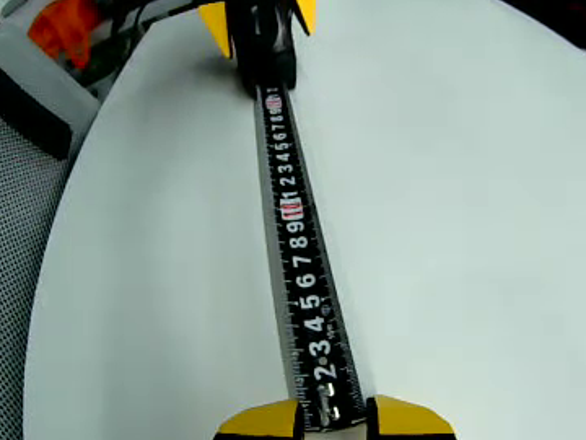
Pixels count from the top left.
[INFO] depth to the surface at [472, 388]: 113 millimetres
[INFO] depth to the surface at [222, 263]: 169 millimetres
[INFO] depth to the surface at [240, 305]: 154 millimetres
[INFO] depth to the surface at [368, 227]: 167 millimetres
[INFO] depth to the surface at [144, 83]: 312 millimetres
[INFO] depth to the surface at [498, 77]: 229 millimetres
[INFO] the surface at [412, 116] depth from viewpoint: 211 millimetres
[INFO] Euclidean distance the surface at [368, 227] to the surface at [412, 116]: 94 millimetres
